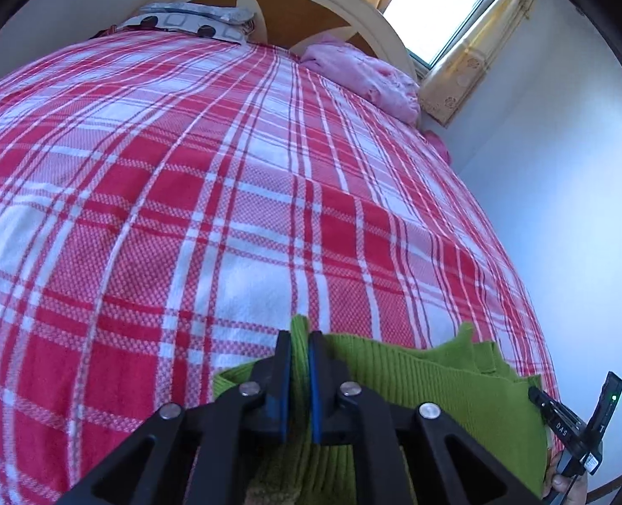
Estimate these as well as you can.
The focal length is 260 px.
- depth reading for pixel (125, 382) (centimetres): 7.5
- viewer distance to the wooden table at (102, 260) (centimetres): not in view
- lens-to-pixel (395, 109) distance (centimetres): 91.2
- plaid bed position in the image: (221, 197)
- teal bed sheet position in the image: not in frame
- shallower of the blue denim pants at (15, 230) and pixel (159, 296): not visible
